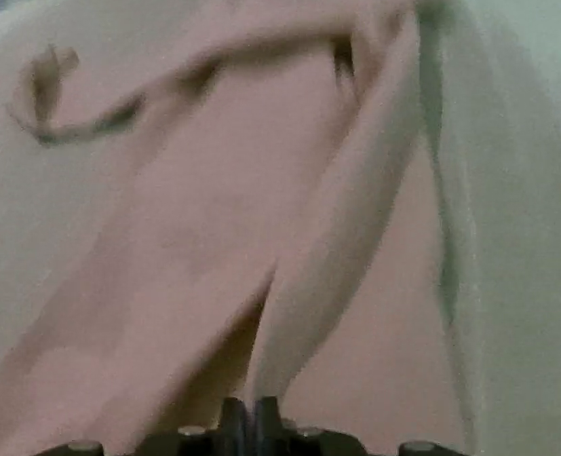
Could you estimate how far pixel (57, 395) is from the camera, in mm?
Roughly 175 millimeters from the viewpoint.

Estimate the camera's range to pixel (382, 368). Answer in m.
Close to 0.168 meters.

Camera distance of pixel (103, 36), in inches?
19.3 inches, roughly.

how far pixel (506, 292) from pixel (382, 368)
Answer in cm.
My estimate is 7.7 centimeters.

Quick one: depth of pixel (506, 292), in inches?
It's about 8.1 inches away.

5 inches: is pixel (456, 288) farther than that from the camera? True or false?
true

